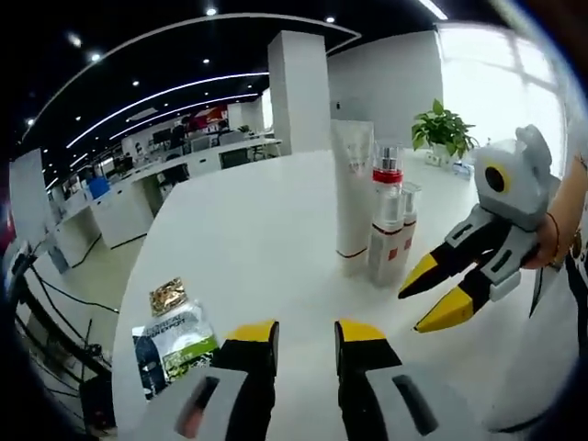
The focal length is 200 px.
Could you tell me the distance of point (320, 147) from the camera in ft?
8.729

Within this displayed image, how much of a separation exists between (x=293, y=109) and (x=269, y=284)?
8.620 feet

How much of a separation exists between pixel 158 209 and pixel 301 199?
285.0cm

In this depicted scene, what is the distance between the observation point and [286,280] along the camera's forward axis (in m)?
0.248

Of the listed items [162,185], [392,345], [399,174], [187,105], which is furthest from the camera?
[187,105]

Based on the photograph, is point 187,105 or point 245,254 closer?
point 245,254

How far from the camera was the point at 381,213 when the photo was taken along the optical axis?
0.597 feet

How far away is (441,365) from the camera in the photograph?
120 mm

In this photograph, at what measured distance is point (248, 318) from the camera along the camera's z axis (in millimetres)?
201

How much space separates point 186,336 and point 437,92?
2.678 m

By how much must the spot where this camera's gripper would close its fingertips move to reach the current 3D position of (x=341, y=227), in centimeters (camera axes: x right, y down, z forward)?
(4.6, -5.5, 9.0)

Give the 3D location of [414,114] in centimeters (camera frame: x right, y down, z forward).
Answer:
(139.1, -145.1, 177.6)

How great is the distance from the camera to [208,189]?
0.639 metres

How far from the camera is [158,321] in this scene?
18.6cm

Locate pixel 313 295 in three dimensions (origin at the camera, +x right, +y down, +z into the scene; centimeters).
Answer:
(1.3, 7.7, 22.5)

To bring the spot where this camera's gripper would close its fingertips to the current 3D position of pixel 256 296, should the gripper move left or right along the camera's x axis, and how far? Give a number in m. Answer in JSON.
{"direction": "left", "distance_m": 0.055}

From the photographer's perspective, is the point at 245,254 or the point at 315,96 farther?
the point at 315,96

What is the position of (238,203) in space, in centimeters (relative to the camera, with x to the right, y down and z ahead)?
(-17.0, -7.4, 48.9)

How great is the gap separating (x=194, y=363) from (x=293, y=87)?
9.261 feet

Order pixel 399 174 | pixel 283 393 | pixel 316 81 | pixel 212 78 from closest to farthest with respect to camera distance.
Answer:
1. pixel 283 393
2. pixel 399 174
3. pixel 316 81
4. pixel 212 78

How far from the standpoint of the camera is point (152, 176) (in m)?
2.163

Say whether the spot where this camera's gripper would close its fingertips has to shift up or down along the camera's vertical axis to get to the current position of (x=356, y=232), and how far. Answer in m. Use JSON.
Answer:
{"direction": "up", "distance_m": 0.049}

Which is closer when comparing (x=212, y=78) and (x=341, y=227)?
(x=341, y=227)

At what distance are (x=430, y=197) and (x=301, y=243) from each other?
0.397 meters

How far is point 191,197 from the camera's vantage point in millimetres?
591

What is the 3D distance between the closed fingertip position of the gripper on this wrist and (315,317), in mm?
87

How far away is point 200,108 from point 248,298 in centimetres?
588.7
